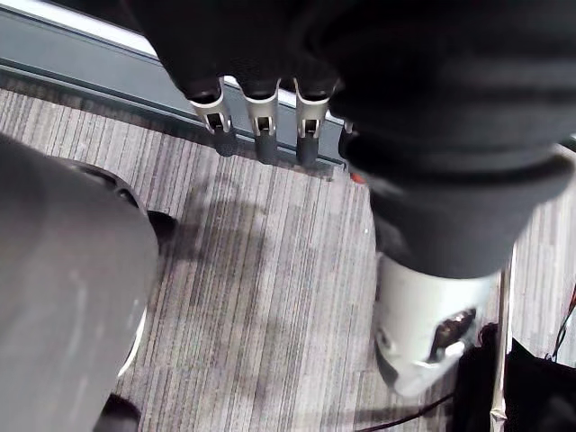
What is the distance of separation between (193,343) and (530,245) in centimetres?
99.0

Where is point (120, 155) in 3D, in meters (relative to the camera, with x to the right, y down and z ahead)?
(-0.334, -0.132, 0.518)

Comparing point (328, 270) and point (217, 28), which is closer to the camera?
point (217, 28)

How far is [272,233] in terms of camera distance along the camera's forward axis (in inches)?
23.67

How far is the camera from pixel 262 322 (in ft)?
1.935

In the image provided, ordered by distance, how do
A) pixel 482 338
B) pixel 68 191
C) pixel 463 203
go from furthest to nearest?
pixel 482 338 > pixel 68 191 > pixel 463 203

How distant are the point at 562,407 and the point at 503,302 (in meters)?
0.208

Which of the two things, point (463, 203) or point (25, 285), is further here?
point (25, 285)

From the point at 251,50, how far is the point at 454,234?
0.072 m

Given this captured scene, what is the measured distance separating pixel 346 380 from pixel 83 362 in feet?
2.094

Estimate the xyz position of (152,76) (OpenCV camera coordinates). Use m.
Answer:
(-0.219, -0.226, 0.415)

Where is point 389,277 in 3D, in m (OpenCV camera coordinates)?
(0.031, 0.018, 0.091)

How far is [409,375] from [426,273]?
2.05 inches

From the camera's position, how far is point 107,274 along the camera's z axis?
145mm

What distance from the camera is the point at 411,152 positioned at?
0.063 m

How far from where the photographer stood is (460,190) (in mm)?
61

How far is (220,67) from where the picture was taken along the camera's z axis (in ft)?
0.276

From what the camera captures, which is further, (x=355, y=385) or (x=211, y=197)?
(x=355, y=385)

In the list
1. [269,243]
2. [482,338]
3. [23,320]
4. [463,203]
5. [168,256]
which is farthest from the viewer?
[482,338]

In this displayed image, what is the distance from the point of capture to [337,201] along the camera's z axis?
65.2 centimetres

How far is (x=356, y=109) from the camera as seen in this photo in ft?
0.210

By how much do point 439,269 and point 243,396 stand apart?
624 mm

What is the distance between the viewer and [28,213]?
0.105 meters
